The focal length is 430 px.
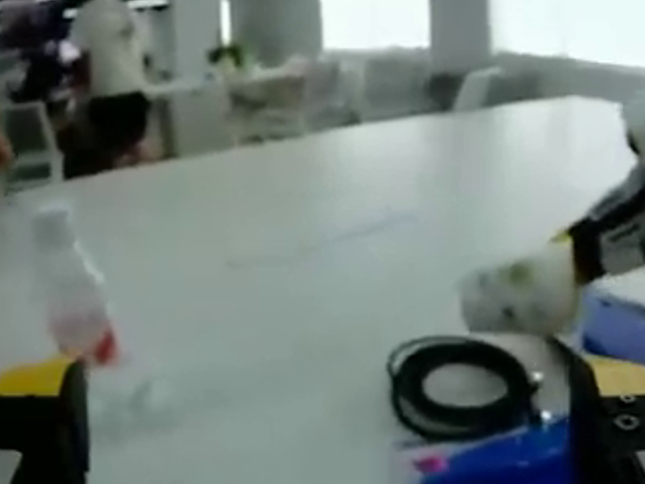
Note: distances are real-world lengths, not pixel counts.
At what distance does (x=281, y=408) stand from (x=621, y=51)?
8.363ft

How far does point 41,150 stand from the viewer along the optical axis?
77.83 inches

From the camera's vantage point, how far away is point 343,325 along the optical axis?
1.331 ft

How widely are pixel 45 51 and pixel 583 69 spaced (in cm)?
358.0

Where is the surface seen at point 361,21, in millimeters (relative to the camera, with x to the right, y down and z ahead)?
(382, -2116, 3735)

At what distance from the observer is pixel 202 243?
58.2 centimetres

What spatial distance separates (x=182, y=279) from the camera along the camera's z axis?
1.616 feet

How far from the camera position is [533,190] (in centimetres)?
68.6

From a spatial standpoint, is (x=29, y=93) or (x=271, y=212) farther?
(x=29, y=93)

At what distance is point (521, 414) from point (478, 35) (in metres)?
2.970

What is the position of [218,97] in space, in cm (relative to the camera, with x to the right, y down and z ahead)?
(-78.2, -106.2, 300.9)

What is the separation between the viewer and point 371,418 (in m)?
0.299

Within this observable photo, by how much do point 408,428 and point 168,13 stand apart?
18.815ft

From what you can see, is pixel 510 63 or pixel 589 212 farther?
pixel 510 63

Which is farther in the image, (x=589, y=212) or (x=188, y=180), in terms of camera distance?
(x=188, y=180)

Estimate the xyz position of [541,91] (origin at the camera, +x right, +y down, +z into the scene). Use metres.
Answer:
(1.404, -0.918, 2.356)

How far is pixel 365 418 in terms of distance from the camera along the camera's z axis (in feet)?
0.982

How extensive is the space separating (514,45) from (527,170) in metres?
2.210

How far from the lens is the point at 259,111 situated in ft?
10.372

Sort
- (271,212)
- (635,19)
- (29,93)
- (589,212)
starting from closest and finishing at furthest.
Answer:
(589,212)
(271,212)
(635,19)
(29,93)

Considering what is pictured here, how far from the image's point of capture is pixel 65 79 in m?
2.168

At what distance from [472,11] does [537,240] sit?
273.0 cm

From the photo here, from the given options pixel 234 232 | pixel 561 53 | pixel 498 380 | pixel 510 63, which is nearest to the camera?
pixel 498 380
